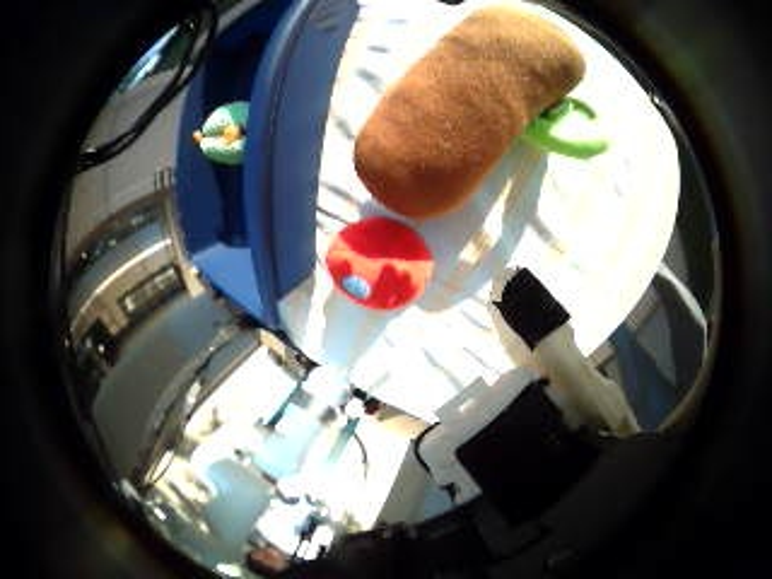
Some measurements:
**Is the breadth of the small red toy at column 379, row 259 smaller than 0.16 m? Return JSON.**
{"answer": true}

**please estimate depth for the small red toy at column 379, row 259
(Unit: metres) Return JSON.**
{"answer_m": 0.123}

**How far are the small red toy at column 379, row 259 and the long brown plush toy at column 440, row 126 from each other in metres? Return JSON.**
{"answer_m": 0.085}

